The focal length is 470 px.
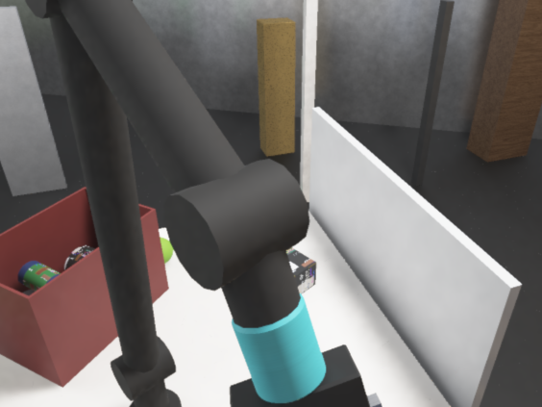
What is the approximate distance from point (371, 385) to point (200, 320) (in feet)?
1.259

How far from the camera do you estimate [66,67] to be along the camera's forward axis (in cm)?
44.3

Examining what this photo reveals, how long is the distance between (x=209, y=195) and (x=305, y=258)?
2.666 feet

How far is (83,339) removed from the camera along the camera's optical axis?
0.909m

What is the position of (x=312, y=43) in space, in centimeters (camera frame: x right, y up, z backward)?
(21.7, 82.1, -241.6)

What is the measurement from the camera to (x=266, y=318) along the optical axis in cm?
32.5

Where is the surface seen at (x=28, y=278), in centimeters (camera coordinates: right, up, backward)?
(-46.5, -14.4, -94.1)

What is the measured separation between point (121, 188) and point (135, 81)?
20.5 cm

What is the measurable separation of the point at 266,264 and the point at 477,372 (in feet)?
2.068

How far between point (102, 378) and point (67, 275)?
0.719 ft

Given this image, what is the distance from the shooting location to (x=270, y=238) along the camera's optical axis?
12.16 inches

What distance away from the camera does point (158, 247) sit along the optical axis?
1040mm

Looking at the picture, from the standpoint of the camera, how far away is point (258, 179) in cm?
31.6

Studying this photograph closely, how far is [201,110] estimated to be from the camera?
34.6cm

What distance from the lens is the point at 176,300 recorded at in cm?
108.1

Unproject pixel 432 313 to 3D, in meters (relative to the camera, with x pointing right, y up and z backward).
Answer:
(0.309, -0.209, -0.879)

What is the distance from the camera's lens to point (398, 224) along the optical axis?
947 millimetres

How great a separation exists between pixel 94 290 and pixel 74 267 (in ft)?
0.255
